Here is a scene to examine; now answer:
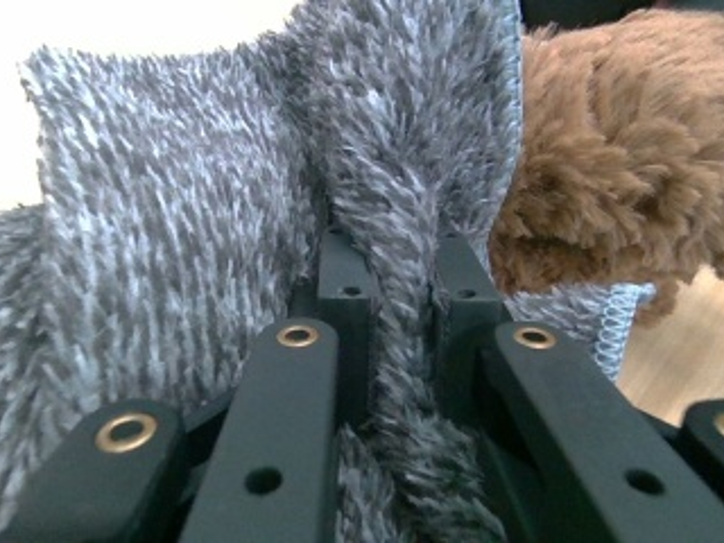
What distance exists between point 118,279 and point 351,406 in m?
0.051

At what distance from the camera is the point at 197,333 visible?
0.099 metres

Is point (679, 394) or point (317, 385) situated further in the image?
point (679, 394)

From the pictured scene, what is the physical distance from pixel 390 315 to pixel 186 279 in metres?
0.042

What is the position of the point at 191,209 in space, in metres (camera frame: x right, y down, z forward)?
(-0.037, -0.014, 0.106)

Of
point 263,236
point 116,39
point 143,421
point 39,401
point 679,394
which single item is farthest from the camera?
point 116,39

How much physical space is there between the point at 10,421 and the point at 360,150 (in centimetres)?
8.0

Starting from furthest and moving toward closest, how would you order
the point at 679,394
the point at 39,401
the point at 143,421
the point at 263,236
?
1. the point at 679,394
2. the point at 263,236
3. the point at 39,401
4. the point at 143,421

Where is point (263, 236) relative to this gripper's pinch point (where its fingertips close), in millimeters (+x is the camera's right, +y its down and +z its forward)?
(-27, -4, 7)

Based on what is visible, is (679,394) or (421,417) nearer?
(421,417)

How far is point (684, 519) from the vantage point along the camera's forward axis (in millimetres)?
46

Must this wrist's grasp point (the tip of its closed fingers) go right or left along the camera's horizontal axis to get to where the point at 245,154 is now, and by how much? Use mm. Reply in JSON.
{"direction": "left", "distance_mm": 33}

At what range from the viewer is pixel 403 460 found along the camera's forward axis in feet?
0.296

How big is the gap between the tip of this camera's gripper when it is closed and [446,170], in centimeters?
2.4

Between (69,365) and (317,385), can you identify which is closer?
(317,385)

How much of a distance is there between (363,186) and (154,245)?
44 mm

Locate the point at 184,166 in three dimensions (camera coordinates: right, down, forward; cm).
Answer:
(-4.1, -2.4, 11.2)

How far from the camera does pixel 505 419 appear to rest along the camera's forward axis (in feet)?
0.250

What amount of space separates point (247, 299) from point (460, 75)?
0.219 ft

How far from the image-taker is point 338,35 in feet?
0.321

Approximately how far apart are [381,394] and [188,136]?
3.00 inches

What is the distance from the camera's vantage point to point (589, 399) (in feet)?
0.210

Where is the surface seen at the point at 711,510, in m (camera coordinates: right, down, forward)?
(0.033, 0.023, 0.047)

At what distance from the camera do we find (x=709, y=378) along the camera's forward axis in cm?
27.3

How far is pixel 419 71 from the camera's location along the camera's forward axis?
0.098 meters

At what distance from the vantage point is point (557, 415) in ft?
0.201

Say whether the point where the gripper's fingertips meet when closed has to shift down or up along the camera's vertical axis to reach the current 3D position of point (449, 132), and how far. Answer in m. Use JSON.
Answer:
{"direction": "up", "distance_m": 0.026}
